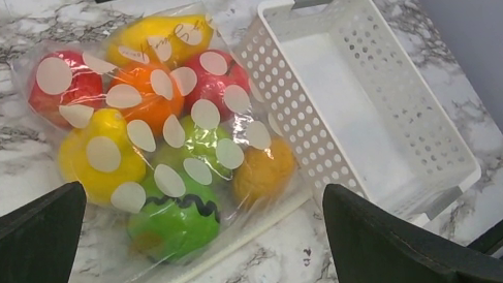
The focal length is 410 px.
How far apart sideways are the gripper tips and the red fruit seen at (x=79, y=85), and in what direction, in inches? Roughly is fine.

Probably 4 in left.

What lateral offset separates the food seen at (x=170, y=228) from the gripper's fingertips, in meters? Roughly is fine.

0.03 m left to line up with the food seen at (x=170, y=228).

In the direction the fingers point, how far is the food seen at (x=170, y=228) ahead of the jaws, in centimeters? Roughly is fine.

Approx. 7 cm.

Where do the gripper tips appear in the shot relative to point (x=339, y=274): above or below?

The gripper tips appear above point (x=339, y=274) in the shot.

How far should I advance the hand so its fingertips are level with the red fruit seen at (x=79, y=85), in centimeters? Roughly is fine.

16 cm from the fingertips.

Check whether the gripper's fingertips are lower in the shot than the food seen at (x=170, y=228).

No.

